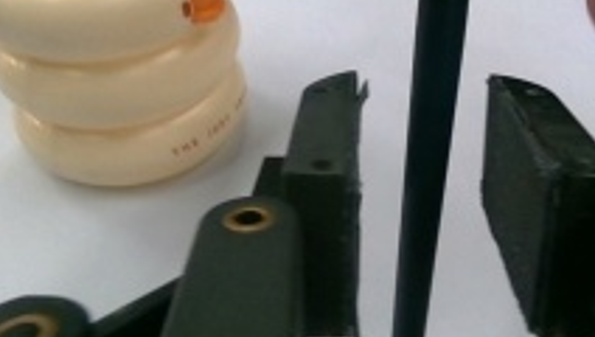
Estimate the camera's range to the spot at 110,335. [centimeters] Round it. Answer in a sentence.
Along the camera's viewing axis, the spot at 110,335 is 7 cm out.

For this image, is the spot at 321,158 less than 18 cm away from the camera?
yes

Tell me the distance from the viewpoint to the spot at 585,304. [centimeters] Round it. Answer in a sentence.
Seen from the camera, the spot at 585,304 lies at a depth of 8 cm.

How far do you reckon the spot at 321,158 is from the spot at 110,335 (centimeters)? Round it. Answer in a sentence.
The distance of the spot at 321,158 from the spot at 110,335 is about 3 cm.

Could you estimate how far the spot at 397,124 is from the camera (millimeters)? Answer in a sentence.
The spot at 397,124 is at a depth of 304 mm.

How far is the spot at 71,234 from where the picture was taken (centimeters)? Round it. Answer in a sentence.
From the lens, the spot at 71,234 is about 26 cm away.

